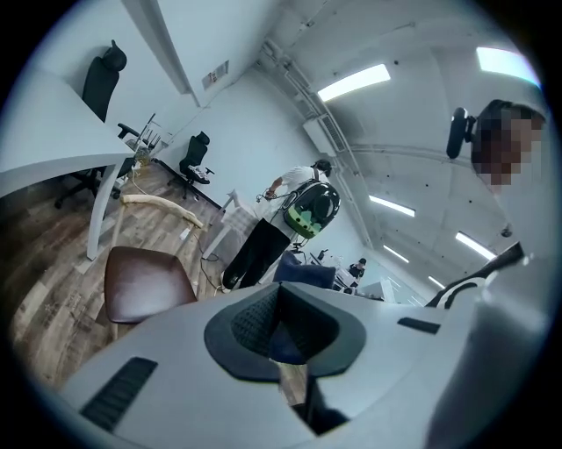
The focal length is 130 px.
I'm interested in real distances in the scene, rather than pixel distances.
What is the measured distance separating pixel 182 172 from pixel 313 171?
2.310m

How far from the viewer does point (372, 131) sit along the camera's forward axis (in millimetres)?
2100

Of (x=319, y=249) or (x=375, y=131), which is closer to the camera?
(x=375, y=131)

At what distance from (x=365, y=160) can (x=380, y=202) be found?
1.173 m

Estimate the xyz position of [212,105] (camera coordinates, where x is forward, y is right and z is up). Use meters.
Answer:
(2.023, -1.369, 2.357)

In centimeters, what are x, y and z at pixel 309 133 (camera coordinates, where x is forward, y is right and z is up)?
(282.1, 72.5, 210.3)

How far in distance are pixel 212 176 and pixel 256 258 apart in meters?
2.252

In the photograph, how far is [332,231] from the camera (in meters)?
4.272

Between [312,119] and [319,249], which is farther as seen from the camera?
[319,249]

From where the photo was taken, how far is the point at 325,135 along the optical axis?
8.273 feet

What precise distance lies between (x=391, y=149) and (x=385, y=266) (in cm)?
480.1

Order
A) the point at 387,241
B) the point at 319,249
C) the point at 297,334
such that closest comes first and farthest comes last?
the point at 297,334 < the point at 319,249 < the point at 387,241

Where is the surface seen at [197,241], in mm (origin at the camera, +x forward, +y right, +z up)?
(1508, -1033, -261)

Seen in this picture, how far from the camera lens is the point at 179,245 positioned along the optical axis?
120.8cm

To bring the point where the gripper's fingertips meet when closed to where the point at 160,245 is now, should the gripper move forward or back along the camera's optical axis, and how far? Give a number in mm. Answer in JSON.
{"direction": "forward", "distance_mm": 882}

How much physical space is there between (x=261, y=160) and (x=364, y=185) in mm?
2701

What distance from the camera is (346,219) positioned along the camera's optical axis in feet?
14.219

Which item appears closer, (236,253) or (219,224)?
(236,253)

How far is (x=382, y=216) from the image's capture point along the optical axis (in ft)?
13.366

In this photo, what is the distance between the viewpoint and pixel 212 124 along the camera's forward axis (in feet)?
7.196

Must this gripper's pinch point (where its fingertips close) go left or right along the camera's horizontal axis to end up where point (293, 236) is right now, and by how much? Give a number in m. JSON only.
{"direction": "right", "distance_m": 0.127}

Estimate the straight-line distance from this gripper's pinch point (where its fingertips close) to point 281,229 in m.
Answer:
1.088

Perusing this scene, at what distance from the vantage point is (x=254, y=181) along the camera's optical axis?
2.979 m

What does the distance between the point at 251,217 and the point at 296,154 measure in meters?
2.467

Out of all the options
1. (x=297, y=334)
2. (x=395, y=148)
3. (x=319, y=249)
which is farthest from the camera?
(x=319, y=249)

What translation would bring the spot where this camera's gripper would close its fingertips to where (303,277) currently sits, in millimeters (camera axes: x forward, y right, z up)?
(51, 23, -19)

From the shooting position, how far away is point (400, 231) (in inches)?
149.03
